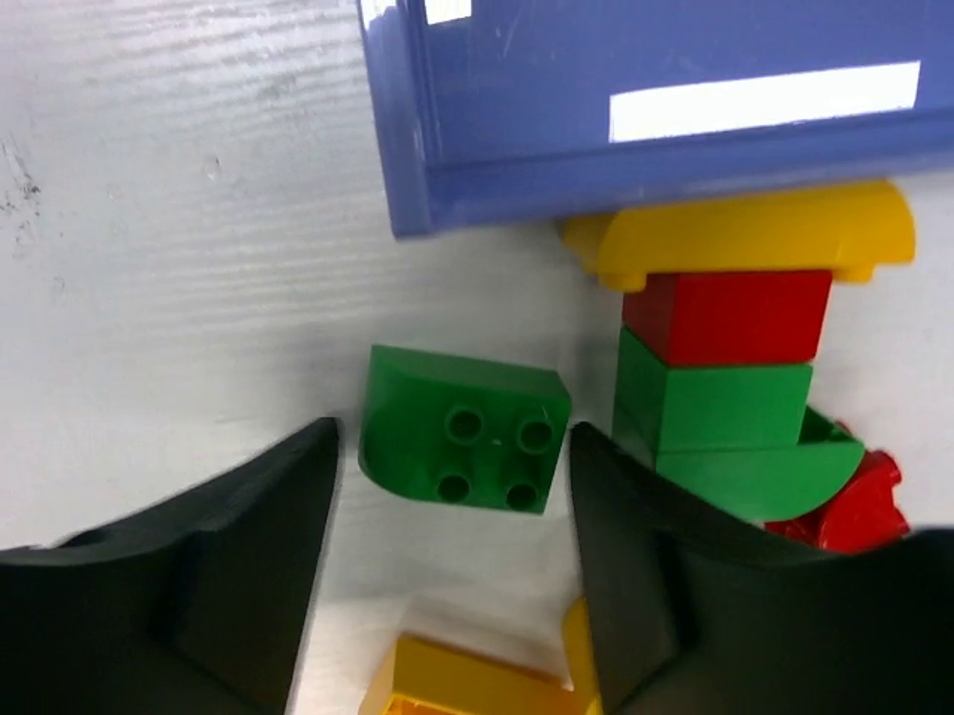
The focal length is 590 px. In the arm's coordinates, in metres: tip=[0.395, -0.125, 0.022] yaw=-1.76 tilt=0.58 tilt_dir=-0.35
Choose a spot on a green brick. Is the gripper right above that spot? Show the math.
Green brick: at (458, 431)
Spot straight below the gripper: (450, 433)
Offset right in the image ≈ 0.000 m
Offset up in the image ≈ 0.008 m
Image right, in the arm's axes = (cos(yaw), sin(yaw)) = (cos(-1.76), sin(-1.76)) = (-0.188, -0.982)
Image up, in the arm's axes = (-sin(yaw), cos(yaw)) = (0.982, -0.188)
Move = offset right · image right + offset up · image up = 0.000 · (-0.188, -0.982) + 0.008 · (0.982, -0.188) = (0.008, -0.002) m
Goal = tip + move = (0.395, -0.125) + (0.008, -0.002) = (0.403, -0.127) m
Distance to move = √(0.008² + (-0.002)²) = 0.008 m
Lined up (within 0.02 m)? 0.008 < 0.02, so yes
